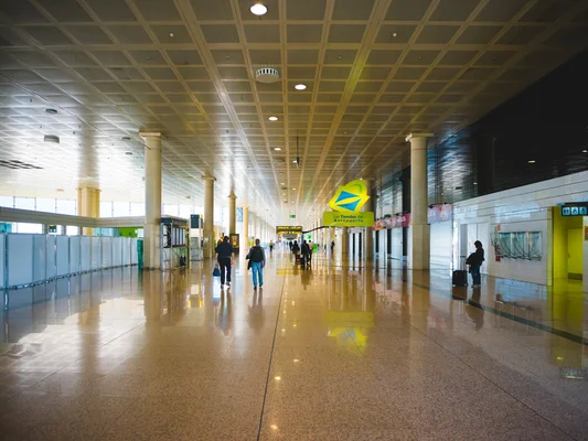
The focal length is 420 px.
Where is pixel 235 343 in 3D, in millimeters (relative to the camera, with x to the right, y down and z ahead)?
(-912, 1924, 6548)

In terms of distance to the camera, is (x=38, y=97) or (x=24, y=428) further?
(x=38, y=97)

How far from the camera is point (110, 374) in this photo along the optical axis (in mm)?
5080

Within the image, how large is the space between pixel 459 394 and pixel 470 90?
44.6ft

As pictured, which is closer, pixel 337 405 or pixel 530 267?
pixel 337 405

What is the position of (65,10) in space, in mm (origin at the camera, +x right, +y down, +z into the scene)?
(-5504, -5071, 10214)

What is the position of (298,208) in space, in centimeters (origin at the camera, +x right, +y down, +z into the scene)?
(79, -201, 7232)

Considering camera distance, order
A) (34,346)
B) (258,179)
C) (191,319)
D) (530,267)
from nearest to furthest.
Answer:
(34,346), (191,319), (530,267), (258,179)

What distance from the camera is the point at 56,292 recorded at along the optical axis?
12.8 m

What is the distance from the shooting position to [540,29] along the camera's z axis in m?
10.9

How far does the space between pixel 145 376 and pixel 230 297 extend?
6.96 metres

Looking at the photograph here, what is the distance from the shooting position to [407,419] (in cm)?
380

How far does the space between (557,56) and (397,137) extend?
33.0 feet

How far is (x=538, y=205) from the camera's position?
15.4 meters

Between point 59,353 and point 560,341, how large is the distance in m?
7.73

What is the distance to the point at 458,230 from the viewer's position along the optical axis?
883 inches

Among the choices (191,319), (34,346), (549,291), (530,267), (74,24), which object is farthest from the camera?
(530,267)

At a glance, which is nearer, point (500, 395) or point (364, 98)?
point (500, 395)

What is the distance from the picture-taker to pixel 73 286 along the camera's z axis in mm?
14667

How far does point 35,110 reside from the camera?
1796 centimetres

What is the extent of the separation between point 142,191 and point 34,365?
43531 mm

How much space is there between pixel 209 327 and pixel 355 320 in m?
2.94

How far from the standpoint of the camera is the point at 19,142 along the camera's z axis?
2404 centimetres
